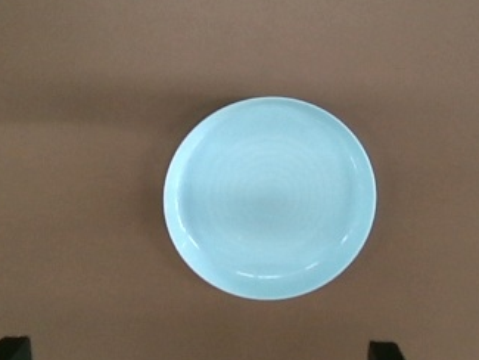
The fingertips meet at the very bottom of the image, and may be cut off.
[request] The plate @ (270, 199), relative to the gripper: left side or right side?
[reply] right
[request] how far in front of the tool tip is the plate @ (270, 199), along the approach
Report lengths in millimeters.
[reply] ~347 millimeters
